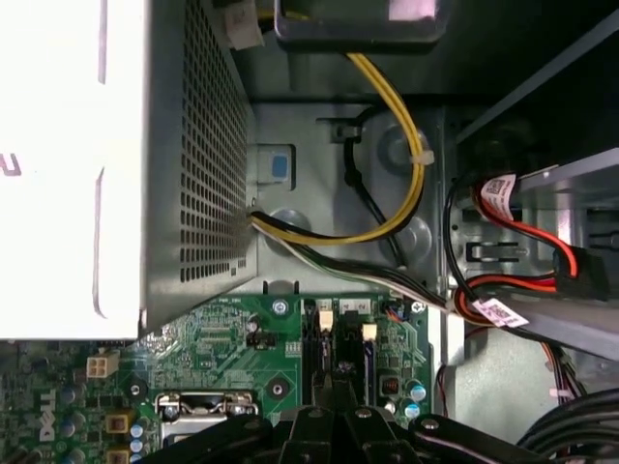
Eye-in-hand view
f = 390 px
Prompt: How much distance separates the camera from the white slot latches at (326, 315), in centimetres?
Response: 19.0cm, roughly.

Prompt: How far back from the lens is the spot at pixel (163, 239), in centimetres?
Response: Maybe 7.3cm.

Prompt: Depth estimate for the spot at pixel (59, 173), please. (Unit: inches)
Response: Roughly 2.5in from the viewpoint.

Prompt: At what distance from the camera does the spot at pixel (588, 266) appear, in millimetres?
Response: I'd say 131mm.

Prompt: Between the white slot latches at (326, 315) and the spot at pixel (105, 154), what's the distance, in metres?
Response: About 0.143m apart.

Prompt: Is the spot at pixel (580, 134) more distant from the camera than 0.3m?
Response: No.

